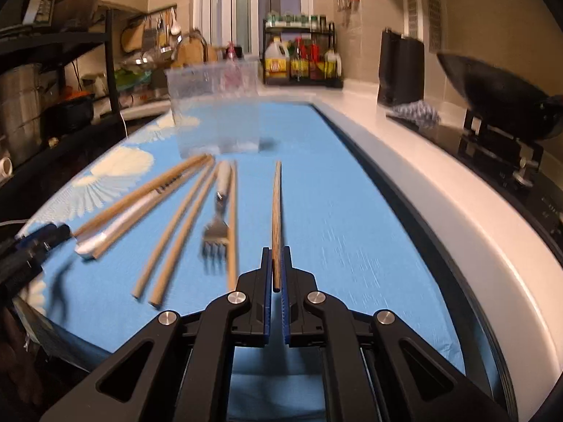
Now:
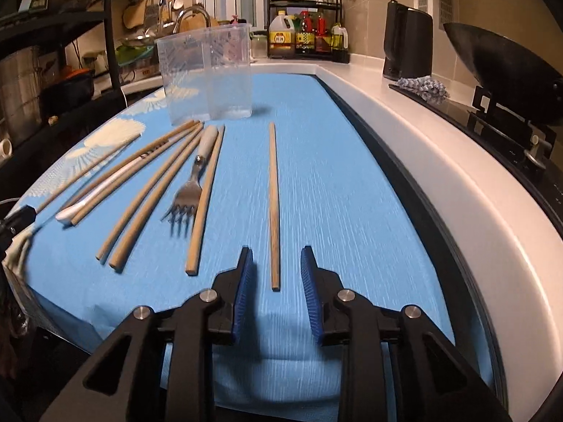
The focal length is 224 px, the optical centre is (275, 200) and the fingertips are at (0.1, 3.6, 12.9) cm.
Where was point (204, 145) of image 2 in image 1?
[222, 182]
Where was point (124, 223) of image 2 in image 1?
[156, 259]
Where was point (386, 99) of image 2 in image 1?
[381, 130]
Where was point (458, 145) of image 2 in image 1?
[449, 173]
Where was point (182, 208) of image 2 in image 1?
[213, 245]
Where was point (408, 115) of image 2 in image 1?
[403, 146]
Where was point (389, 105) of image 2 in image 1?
[385, 135]
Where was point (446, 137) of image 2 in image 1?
[438, 166]
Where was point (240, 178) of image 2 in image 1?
[261, 217]
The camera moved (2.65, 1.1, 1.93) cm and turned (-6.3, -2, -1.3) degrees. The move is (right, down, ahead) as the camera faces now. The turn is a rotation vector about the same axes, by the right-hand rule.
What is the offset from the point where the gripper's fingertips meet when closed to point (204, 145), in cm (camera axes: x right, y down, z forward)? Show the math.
Same point in image 1: (222, 182)
Lens distortion: too large to triangulate
Estimated depth ≈ 24.0 cm
Right of the camera ≈ -8.0 cm
Down from the camera ≈ -6.2 cm
Offset = (right, down, depth) − fingertips = (-8.0, -6.2, 24.0) − (0.1, 3.6, 12.9) = (-8.1, -9.8, 11.1) cm
Between the fingers? no
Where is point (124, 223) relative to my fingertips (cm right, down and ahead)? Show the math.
Same point in image 1: (156, 259)
Lens distortion: too large to triangulate
Estimated depth ≈ 14.8 cm
Right of the camera ≈ -11.9 cm
Down from the camera ≈ 1.8 cm
Offset = (right, down, depth) − fingertips = (-11.9, 1.8, 14.8) − (0.1, 3.6, 12.9) = (-12.0, -1.8, 1.9) cm
Between the fingers? no
